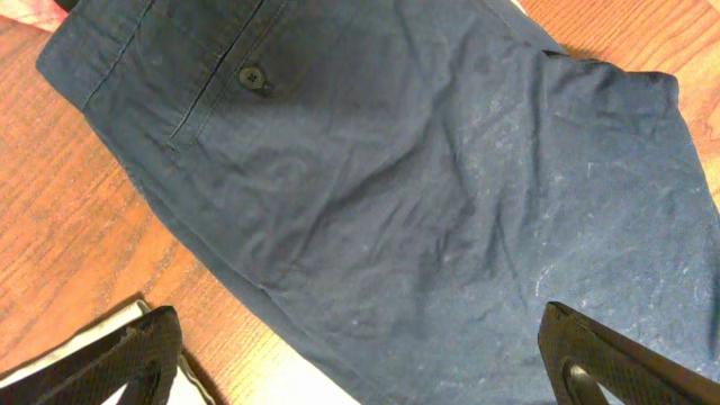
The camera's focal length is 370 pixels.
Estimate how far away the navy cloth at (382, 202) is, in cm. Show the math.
Actual span: about 39.8 cm
Opposite edges: (149, 202), (712, 202)
Span in the image = 712 - 149 = 563 px
Distance = focal length * actual span / span in the image = 370 * 39.8 / 563 = 26.2 cm
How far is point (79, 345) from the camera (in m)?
0.25
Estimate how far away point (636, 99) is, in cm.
25.1
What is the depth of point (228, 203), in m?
0.25
